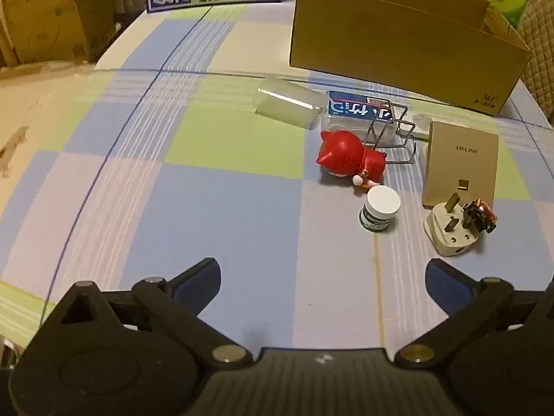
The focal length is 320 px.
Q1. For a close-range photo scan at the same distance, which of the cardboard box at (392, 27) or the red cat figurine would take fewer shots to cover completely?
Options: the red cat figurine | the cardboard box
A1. the red cat figurine

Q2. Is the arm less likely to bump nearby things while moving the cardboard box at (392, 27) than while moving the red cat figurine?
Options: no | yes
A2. no

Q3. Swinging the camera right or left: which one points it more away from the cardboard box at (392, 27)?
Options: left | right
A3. left

